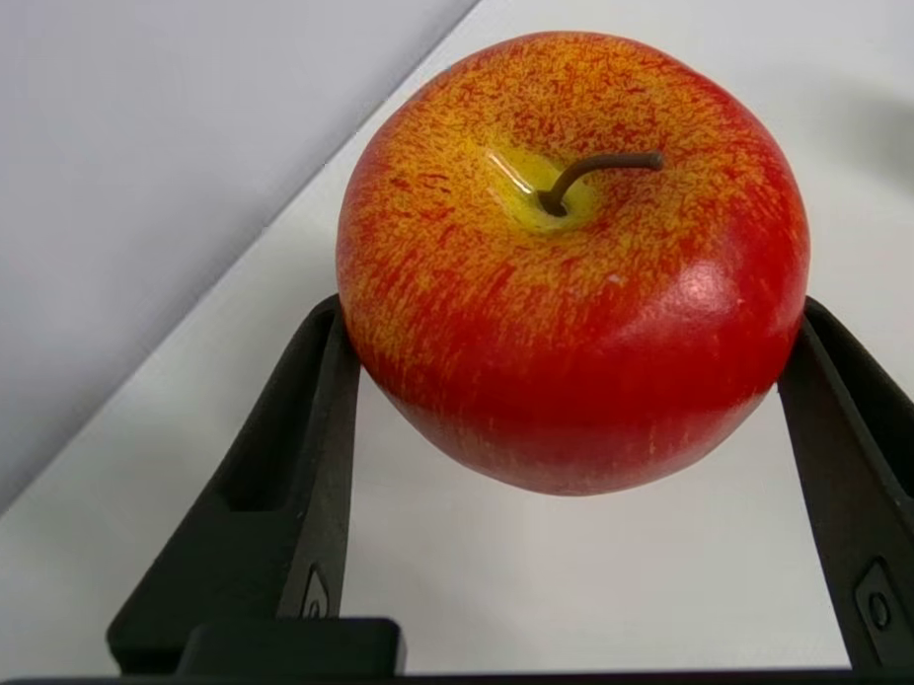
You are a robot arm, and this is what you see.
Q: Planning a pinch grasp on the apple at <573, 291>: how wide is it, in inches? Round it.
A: 3 in
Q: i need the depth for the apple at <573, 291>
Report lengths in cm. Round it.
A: 8 cm
